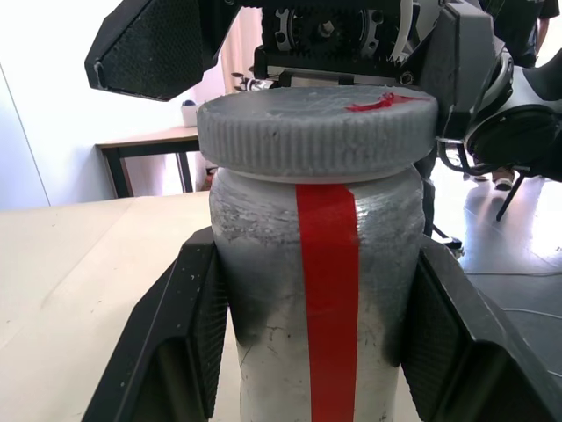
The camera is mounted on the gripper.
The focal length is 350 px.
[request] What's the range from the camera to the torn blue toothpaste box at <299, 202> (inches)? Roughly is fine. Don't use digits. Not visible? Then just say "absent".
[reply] absent
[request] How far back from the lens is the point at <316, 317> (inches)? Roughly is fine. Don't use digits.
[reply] Three inches
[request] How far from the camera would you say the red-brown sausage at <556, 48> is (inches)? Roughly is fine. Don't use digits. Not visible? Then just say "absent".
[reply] absent
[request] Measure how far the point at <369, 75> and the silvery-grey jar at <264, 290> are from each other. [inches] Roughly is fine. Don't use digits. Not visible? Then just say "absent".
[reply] Four inches
